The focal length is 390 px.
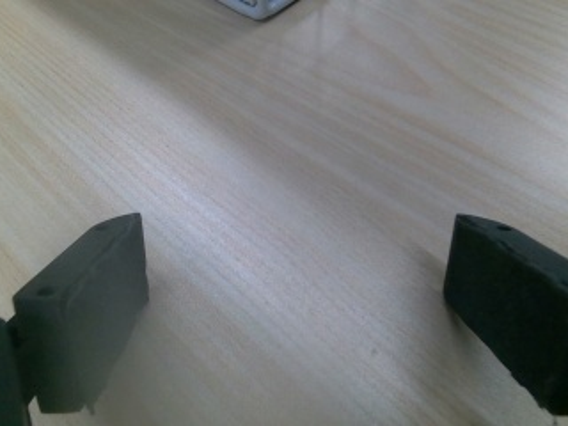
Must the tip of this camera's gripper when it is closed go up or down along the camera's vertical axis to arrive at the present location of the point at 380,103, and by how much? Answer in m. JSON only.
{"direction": "up", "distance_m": 0.045}

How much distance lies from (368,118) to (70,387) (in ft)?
0.37

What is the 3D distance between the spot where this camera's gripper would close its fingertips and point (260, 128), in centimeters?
3.9

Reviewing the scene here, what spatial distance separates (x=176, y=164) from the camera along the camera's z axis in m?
0.12

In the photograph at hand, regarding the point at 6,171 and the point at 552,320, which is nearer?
the point at 552,320

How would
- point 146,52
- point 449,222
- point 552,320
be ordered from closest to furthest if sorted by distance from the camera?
1. point 552,320
2. point 449,222
3. point 146,52

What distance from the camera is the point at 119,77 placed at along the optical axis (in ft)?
0.45

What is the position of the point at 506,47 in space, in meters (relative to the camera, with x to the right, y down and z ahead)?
(0.086, -0.065, 0.154)

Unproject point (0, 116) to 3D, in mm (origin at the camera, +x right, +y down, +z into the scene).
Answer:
(-97, -33, 126)

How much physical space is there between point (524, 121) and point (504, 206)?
0.04 metres

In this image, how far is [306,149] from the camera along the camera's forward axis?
125mm

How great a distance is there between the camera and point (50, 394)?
0.193 feet

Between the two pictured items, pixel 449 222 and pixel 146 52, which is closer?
pixel 449 222

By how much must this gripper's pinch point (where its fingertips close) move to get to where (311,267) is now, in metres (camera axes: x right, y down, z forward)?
(0.005, 0.008, -0.007)

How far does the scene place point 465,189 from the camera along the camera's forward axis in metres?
0.12

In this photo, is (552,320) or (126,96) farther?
(126,96)

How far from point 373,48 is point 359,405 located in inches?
4.91

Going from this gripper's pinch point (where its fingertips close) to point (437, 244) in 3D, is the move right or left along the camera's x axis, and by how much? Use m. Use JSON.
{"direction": "right", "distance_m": 0.041}

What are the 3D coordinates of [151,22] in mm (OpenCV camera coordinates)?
(-54, -78, 153)

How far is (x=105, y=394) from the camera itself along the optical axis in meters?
0.09

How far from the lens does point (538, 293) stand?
0.217 ft

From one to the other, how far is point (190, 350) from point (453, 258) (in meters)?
0.07

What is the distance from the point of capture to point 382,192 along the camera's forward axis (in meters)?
0.12

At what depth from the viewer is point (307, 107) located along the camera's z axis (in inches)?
5.28

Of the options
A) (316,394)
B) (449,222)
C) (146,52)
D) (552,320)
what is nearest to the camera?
(552,320)

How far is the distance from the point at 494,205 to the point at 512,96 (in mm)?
49

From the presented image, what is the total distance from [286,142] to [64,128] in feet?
0.24
